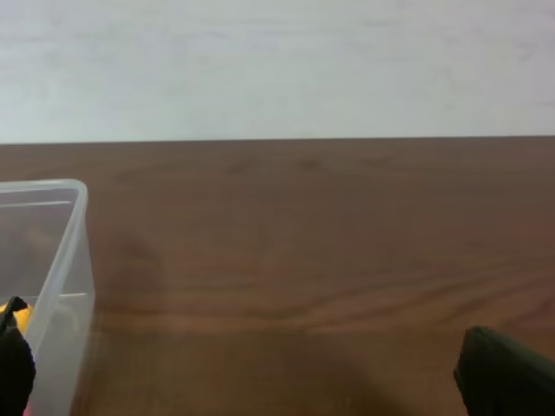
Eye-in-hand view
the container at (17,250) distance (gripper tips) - 29.1 centimeters
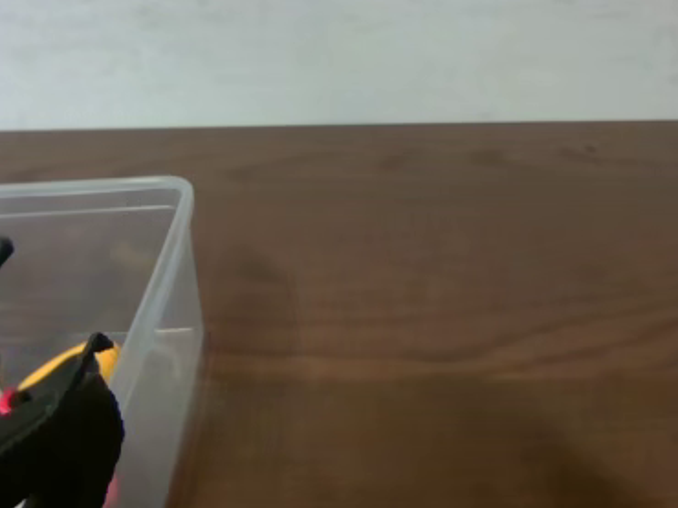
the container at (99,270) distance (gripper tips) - 29.1 centimeters
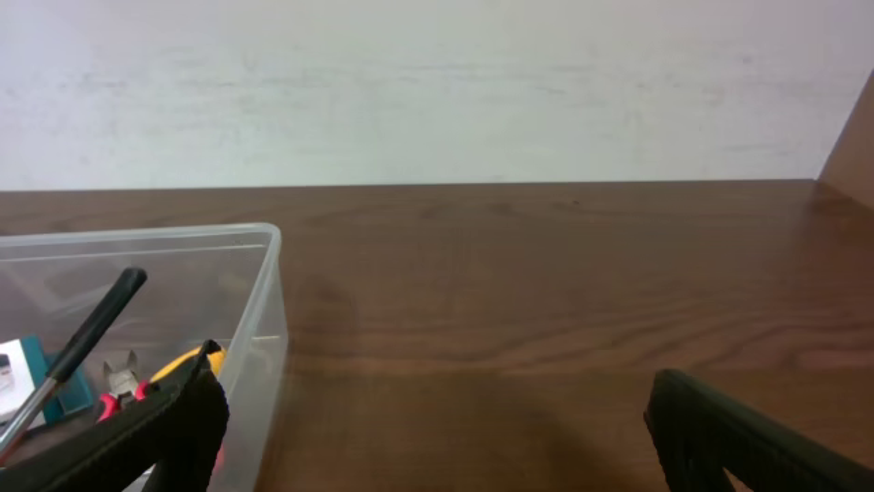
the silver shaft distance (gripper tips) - 30.4 centimeters
